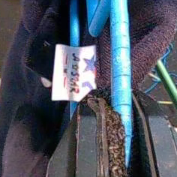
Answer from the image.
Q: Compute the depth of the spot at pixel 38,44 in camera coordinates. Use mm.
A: 163 mm
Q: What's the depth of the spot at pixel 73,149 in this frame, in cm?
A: 7.8 cm
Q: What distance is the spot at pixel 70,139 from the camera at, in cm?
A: 8.1 cm
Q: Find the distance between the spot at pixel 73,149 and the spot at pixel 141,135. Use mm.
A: 19 mm
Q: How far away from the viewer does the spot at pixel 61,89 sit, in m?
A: 0.136 m
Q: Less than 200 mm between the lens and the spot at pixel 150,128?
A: yes
